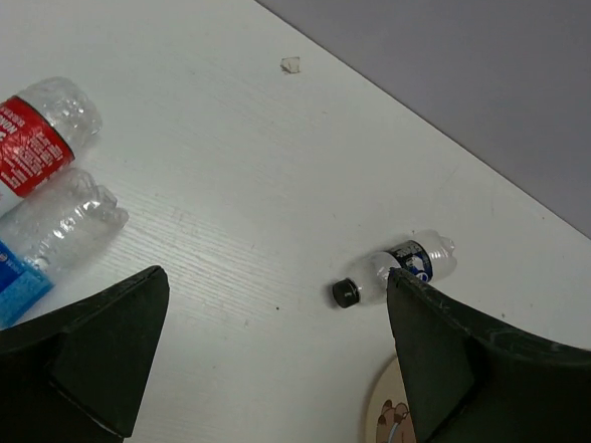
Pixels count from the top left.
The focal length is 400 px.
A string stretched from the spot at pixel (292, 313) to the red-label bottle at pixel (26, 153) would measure 28.3 centimeters.
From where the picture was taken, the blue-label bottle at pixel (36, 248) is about 28.9 centimeters away.
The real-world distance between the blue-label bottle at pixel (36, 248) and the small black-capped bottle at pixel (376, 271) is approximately 32.2 centimeters.
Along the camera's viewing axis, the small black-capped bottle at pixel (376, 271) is 43.7 centimeters out.
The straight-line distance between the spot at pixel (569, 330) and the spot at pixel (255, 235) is 58.3 centimeters.
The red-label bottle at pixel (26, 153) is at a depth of 28.5 centimeters.
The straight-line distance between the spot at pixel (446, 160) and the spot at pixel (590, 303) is 40.6 centimeters.
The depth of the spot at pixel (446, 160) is 58.2 centimeters.
